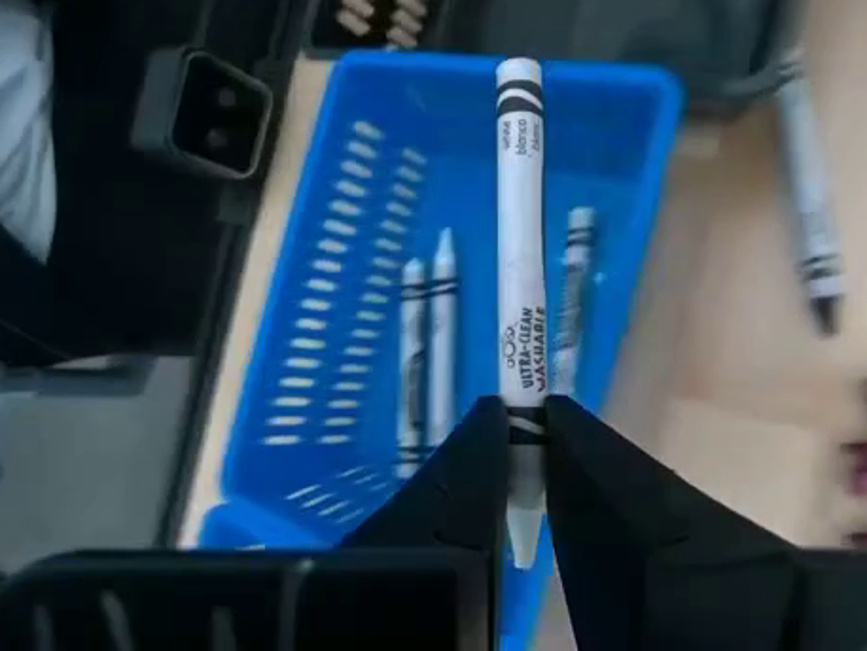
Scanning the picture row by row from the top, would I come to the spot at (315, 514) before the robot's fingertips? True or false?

False.

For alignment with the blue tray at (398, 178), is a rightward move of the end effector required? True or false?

False.

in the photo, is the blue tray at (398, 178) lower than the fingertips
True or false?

False.

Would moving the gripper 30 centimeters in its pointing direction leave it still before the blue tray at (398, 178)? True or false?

False.

